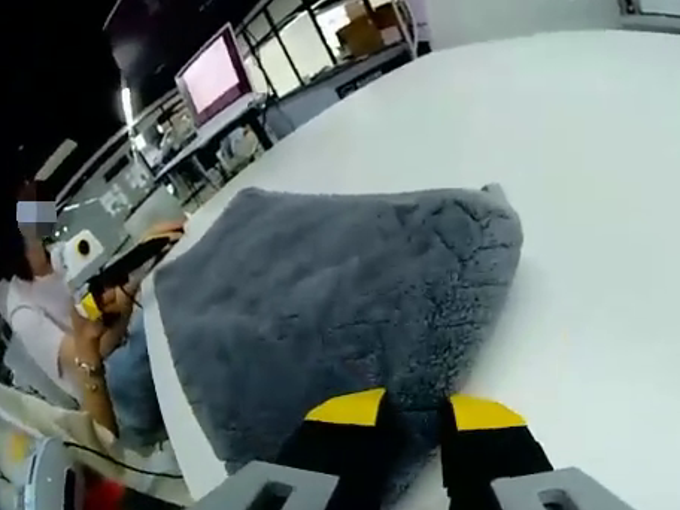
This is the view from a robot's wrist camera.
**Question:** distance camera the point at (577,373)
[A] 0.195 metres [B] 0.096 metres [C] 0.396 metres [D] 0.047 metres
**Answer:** B

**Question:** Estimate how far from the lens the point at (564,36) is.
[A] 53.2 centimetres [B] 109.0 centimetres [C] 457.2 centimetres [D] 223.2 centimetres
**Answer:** A

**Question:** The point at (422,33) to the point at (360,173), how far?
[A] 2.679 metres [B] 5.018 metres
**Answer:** A

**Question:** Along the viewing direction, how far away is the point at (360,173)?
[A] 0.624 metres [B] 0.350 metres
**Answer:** B

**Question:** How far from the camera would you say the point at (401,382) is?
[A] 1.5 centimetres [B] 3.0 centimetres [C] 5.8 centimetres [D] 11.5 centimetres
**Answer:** D

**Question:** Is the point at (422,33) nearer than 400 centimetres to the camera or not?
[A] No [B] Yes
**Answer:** B

